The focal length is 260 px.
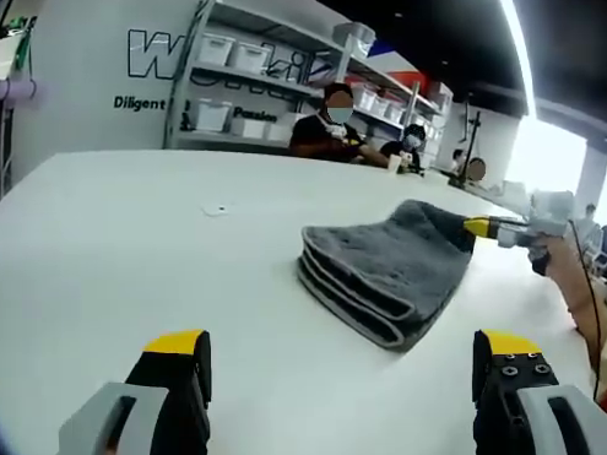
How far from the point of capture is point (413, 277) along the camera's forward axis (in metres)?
0.27

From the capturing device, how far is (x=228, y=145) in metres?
2.59

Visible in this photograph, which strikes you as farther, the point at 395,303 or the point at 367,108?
the point at 367,108

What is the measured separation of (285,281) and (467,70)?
5263 mm

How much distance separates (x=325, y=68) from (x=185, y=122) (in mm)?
1949

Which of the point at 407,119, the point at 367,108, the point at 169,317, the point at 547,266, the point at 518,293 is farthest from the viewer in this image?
the point at 407,119

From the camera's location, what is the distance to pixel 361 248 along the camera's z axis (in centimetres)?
31.0

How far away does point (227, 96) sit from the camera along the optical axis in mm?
2379

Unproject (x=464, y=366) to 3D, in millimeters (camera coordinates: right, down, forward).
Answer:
(143, 132, 182)

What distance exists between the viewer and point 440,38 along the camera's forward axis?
2702mm

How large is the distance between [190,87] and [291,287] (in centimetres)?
255.8

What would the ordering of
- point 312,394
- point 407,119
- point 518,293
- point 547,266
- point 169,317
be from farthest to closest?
point 407,119
point 518,293
point 547,266
point 169,317
point 312,394

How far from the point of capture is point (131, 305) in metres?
0.18

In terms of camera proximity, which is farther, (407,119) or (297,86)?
(407,119)

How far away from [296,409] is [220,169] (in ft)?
2.13

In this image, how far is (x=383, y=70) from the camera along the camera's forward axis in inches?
144.11

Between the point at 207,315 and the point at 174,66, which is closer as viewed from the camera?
the point at 207,315

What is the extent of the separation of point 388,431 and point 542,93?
18.357 ft

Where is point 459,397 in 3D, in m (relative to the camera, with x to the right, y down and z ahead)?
(0.119, 0.141, 0.148)

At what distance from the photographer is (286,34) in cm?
209.2

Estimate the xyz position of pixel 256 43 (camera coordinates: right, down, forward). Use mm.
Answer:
(-571, -1934, 2240)

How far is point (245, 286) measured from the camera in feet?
0.84

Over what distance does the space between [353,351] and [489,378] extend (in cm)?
14.3
